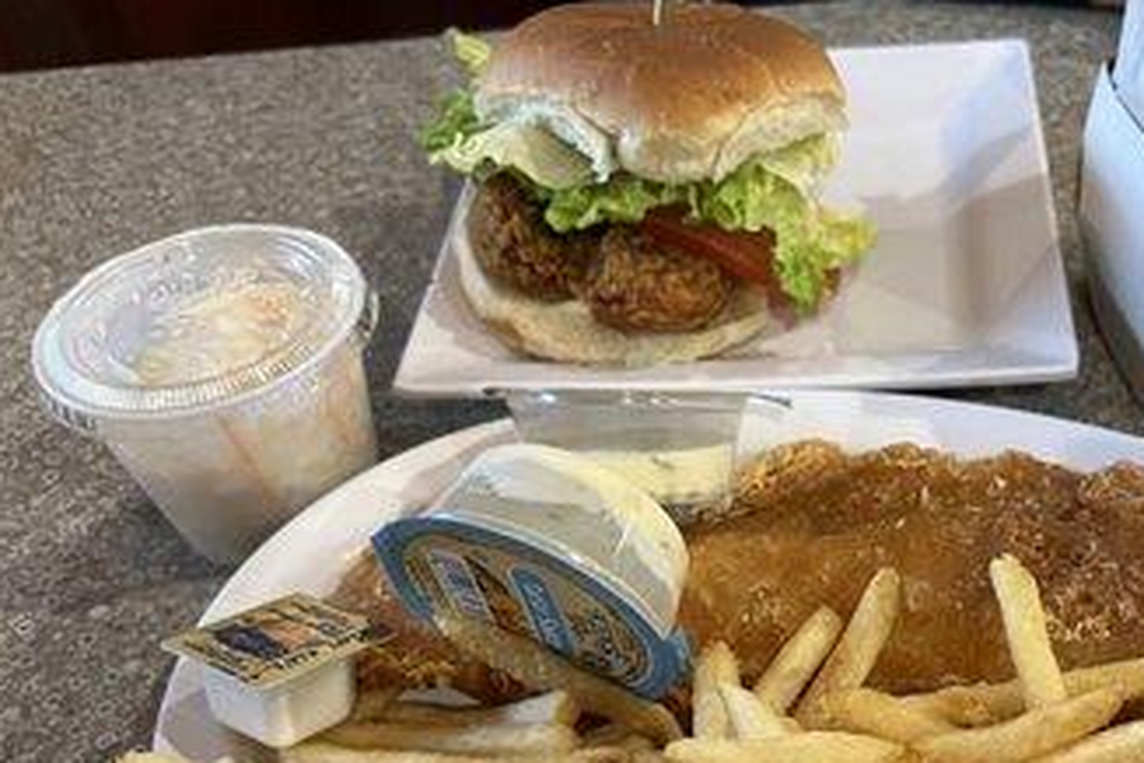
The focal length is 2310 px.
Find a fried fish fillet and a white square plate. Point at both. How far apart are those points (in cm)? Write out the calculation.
Fried fish fillet: pixel (1082, 572), depth ≈ 47.8 cm
White square plate: pixel (918, 264), depth ≈ 62.6 cm
Difference in the image plane ≈ 9.0 cm
Depth difference = 62.6 - 47.8 = 14.8 cm
Total distance = sqrt(difference in the image plane^2 + depth difference^2) = sqrt(9.0^2 + 14.8^2) = 17.3 cm
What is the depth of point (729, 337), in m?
0.594
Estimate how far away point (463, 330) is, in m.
0.593
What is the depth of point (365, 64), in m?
0.720
